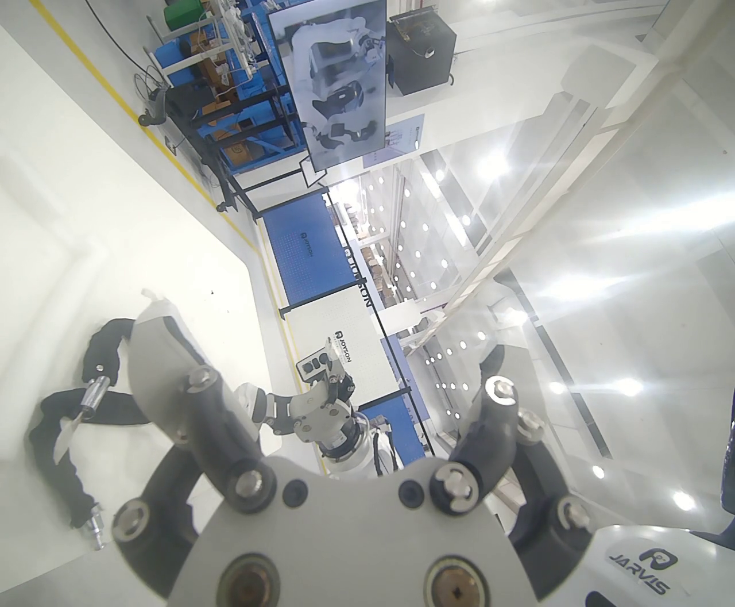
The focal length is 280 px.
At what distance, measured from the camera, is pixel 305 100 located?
2203 mm

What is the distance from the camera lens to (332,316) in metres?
3.351

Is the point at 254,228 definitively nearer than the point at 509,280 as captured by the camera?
Yes

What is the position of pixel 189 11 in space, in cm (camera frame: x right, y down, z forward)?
(-195.9, -340.6, 287.1)

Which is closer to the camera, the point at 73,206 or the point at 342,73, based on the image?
the point at 73,206

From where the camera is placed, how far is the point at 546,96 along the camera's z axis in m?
4.005

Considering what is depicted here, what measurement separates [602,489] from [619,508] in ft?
1.143

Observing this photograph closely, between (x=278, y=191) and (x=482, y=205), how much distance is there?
445.7 cm

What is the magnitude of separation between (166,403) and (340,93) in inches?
112.19

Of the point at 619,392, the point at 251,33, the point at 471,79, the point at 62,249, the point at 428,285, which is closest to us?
the point at 62,249

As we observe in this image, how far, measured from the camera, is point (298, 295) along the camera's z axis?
137.40 inches

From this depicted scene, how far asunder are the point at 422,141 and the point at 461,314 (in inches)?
177.16

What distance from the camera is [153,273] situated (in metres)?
0.472

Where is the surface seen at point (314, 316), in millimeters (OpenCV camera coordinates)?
(-524, 157, 3391)

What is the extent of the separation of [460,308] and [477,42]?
203.71 inches

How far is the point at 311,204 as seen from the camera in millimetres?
3791

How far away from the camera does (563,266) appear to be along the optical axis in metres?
4.419

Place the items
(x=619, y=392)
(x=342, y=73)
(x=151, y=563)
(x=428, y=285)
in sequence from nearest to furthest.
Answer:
(x=151, y=563) → (x=342, y=73) → (x=619, y=392) → (x=428, y=285)

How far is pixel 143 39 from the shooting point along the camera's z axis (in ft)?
7.276

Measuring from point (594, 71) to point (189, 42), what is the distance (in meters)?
5.330

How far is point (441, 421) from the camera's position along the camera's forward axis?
23.367ft

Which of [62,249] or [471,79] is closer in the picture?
[62,249]

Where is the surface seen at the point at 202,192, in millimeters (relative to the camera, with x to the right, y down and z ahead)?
(-1413, -1018, 2466)
